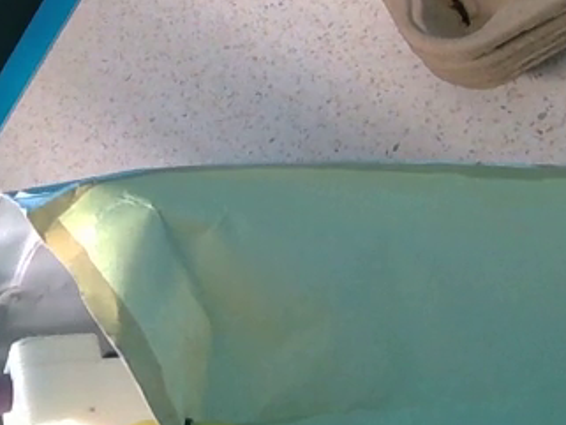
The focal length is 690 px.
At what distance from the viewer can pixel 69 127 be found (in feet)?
2.075

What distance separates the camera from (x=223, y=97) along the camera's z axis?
542 mm

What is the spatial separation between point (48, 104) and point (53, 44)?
0.071 meters

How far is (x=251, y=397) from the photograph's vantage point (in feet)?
0.350

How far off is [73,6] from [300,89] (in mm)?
324

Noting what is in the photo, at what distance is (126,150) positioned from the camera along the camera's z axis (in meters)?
0.585

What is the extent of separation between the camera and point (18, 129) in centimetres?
67.5

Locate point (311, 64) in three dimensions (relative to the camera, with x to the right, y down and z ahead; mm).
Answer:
(19, -107, 506)

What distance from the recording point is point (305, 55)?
20.15 inches

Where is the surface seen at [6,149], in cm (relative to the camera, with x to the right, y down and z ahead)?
(-28.5, -6.6, 67.8)

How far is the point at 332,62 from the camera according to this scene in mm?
498

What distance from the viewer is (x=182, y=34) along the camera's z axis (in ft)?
1.921

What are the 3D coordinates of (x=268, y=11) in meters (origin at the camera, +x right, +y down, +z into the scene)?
(-0.012, -0.157, 0.541)

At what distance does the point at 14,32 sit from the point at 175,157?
0.315m

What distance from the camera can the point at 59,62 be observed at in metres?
0.669
